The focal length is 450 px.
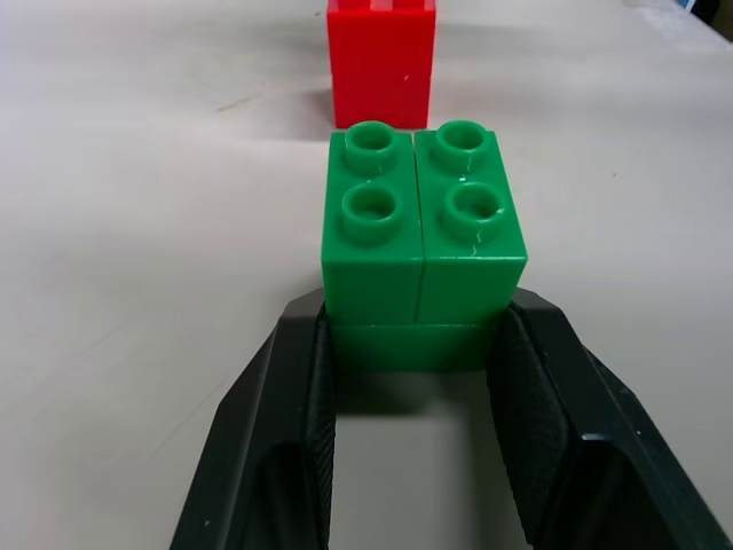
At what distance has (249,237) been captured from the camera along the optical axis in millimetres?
113

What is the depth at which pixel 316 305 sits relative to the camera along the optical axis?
89 mm

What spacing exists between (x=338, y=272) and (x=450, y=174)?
30mm

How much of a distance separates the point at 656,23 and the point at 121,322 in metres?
0.24

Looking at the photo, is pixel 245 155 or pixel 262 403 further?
pixel 245 155

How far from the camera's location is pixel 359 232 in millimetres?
74

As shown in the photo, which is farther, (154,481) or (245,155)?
(245,155)

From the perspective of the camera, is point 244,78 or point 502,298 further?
point 244,78

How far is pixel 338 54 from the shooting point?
12.9 centimetres

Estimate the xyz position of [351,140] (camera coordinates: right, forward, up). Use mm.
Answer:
(-3, 87, 26)

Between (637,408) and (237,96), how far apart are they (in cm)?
15.3

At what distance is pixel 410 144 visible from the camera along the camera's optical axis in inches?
3.59

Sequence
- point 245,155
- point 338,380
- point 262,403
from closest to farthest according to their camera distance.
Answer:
point 262,403, point 338,380, point 245,155

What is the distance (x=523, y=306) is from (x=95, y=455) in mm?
82

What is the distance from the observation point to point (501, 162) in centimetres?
8.7

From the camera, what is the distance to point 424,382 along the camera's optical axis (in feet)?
0.29

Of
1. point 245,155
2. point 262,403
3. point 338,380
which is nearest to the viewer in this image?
point 262,403

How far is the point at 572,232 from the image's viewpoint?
0.11m

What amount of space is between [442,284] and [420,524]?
0.04 m

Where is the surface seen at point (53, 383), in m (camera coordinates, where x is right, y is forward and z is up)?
(-0.063, 0.090, -0.022)

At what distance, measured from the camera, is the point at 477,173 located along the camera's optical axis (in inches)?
3.37

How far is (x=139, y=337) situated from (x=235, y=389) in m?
0.03

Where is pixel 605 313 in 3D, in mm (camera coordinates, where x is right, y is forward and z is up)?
(47, 89, -8)
